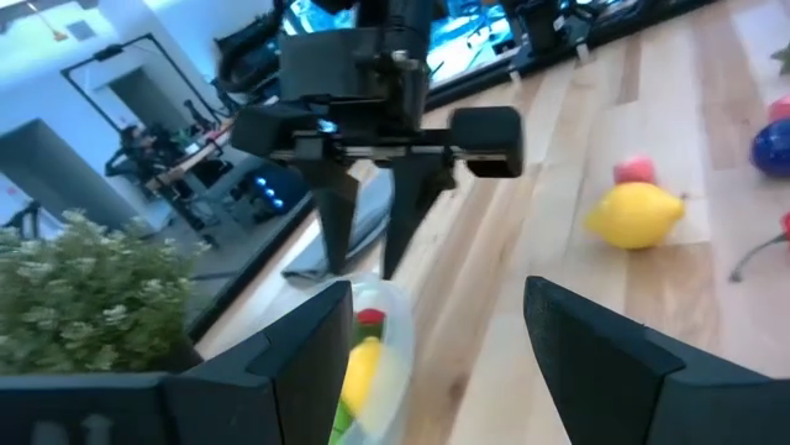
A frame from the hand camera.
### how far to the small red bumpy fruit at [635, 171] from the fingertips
0.265 m in a straight line.

